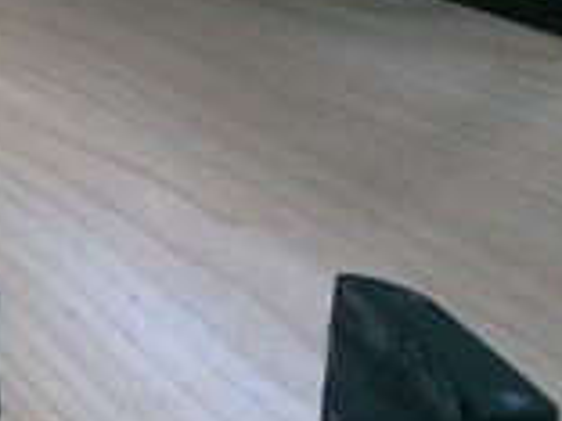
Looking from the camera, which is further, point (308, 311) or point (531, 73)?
point (531, 73)

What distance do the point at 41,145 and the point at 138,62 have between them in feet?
0.14

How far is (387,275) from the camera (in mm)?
200

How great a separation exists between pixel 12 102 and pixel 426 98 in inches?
4.95

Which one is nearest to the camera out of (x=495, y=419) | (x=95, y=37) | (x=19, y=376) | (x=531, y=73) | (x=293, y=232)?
(x=495, y=419)

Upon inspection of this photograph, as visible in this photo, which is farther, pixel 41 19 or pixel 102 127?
pixel 41 19

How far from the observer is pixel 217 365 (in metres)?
0.19

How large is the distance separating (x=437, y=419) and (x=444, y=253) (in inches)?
4.88

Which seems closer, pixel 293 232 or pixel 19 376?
pixel 19 376

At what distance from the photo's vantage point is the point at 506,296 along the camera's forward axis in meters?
0.19

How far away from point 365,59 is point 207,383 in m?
0.11

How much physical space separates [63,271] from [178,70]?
7.8 cm

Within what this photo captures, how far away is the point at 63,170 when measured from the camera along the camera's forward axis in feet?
0.75

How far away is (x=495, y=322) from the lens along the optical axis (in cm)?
19.0

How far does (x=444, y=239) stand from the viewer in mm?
205

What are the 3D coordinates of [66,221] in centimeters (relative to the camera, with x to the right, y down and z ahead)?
(-6.0, 0.3, 21.7)

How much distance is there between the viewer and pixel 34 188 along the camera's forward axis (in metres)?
0.23

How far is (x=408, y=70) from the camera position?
240 mm

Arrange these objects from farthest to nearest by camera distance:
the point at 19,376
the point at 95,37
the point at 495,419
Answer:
the point at 95,37, the point at 19,376, the point at 495,419

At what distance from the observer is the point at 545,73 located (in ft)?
0.77

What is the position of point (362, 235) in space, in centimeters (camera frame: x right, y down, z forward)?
(1.9, 0.7, 20.7)

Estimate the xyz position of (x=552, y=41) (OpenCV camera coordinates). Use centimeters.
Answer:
(7.1, -4.5, 24.1)

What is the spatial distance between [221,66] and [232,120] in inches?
0.90
